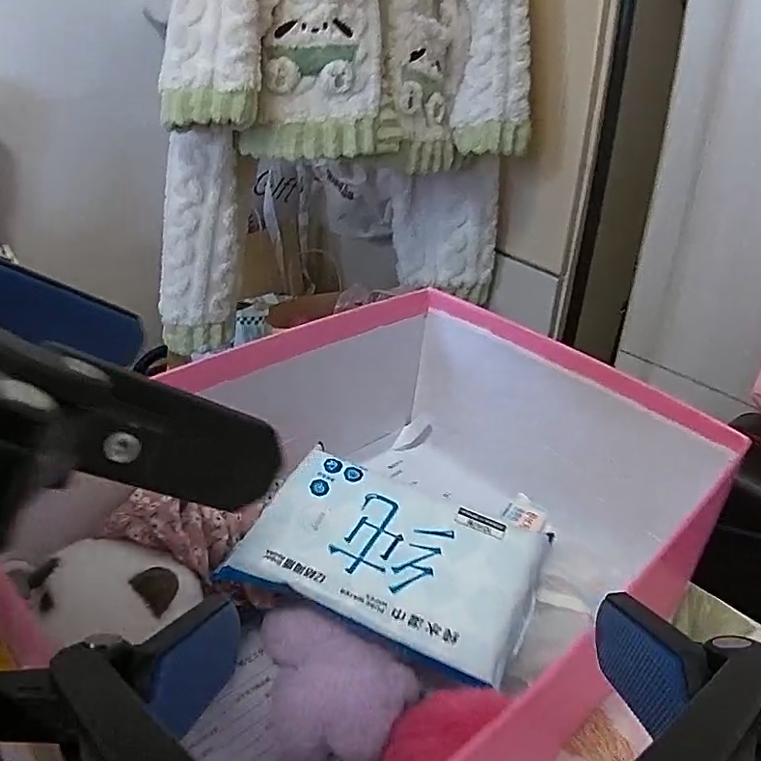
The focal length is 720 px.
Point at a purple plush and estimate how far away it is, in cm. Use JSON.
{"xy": [337, 700], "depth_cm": 26.4}
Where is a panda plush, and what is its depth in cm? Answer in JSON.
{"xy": [122, 587], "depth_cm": 24.7}
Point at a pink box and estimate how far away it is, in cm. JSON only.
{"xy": [508, 413], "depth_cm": 40.5}
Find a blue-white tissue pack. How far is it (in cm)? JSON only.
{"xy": [428, 574], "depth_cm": 28.7}
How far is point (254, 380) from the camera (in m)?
0.340
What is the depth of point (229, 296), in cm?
101.9
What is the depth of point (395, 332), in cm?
40.8
